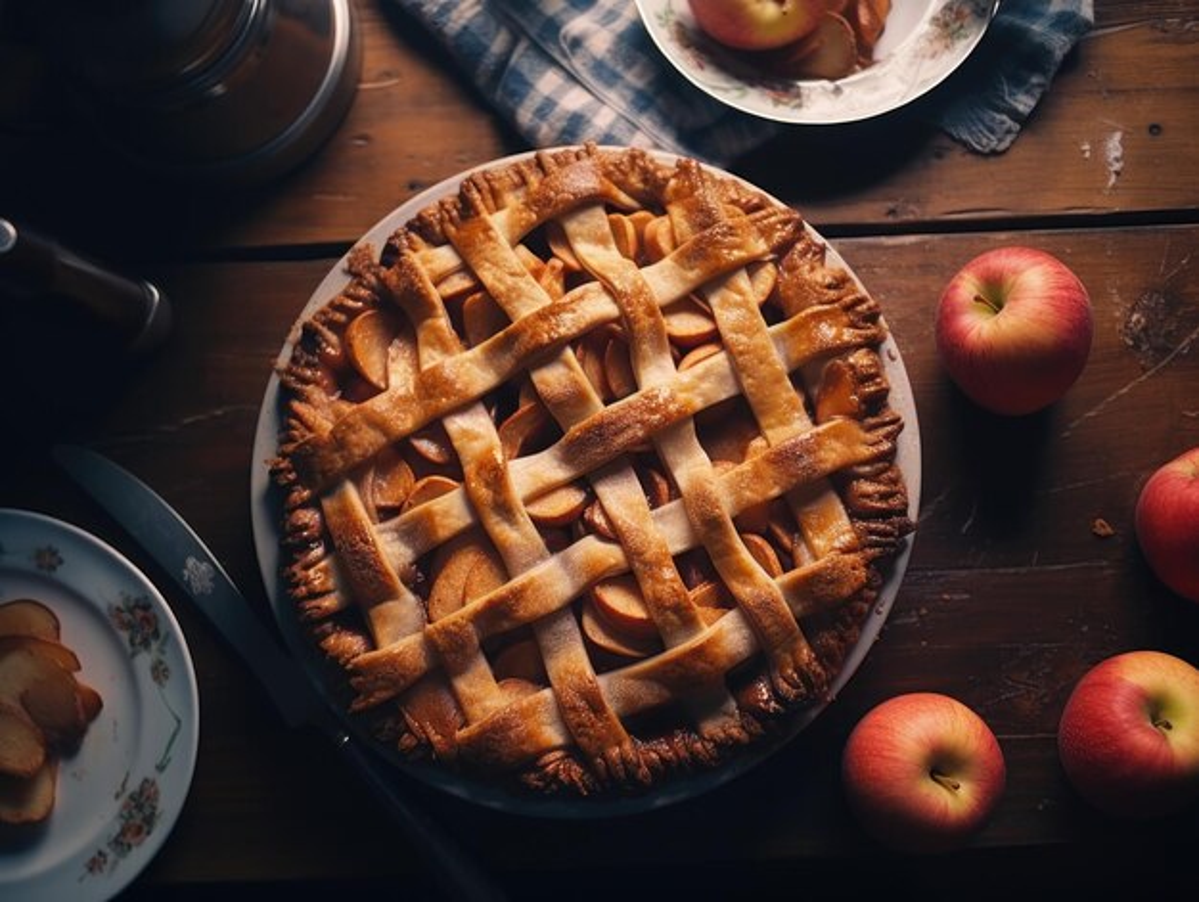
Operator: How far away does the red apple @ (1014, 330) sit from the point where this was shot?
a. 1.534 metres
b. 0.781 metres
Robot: b. 0.781 metres
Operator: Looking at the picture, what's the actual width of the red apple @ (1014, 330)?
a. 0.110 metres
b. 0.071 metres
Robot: b. 0.071 metres
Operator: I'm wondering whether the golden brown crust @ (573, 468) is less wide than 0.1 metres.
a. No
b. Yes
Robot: a. No
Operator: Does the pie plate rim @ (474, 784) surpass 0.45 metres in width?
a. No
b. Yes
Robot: a. No
